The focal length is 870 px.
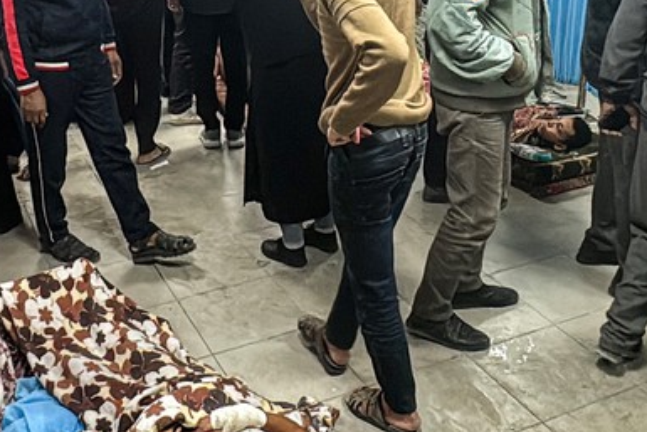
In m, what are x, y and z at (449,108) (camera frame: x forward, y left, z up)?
(2.65, -0.39, 0.33)

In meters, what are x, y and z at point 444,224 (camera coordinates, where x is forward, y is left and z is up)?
(2.76, -0.38, -0.02)

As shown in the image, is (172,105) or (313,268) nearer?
(313,268)

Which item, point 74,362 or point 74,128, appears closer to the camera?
point 74,362

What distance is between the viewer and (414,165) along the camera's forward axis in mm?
2324

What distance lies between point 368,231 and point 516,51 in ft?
2.46

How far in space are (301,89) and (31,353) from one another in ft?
3.95

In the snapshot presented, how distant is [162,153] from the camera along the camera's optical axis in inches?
176

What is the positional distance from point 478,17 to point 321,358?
1185 millimetres

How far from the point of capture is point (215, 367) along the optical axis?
2.89 m

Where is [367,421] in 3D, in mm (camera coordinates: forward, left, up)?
(2608, -132, -578)

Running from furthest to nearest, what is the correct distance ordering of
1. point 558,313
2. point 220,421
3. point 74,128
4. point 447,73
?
point 74,128 > point 558,313 > point 447,73 > point 220,421

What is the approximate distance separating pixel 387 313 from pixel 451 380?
538 mm

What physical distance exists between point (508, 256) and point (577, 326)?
54 centimetres

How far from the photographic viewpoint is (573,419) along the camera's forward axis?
2.60 metres

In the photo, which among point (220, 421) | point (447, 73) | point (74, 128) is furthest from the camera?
point (74, 128)

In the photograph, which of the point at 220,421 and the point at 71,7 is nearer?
the point at 220,421

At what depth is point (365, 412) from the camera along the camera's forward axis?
2597 mm

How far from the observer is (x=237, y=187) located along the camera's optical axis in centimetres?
421

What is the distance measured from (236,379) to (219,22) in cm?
222

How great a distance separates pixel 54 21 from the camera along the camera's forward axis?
10.1ft

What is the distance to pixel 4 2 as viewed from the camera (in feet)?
9.81

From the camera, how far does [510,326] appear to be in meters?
3.06
